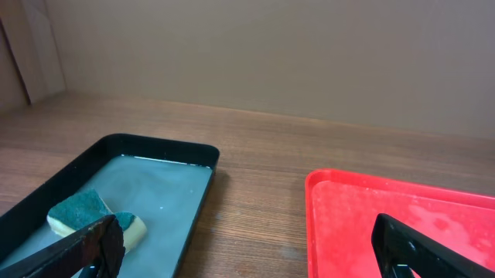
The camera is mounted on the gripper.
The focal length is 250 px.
Does the sponge lie closer than 400mm to the tips of the claw? Return a boolean. True
Which way to the tray @ x=451, y=215 from the tool tip, left or right? Right.
How far must the jaws travel forward to reach the level of the tray @ x=451, y=215? In millimeters, please. 199mm.
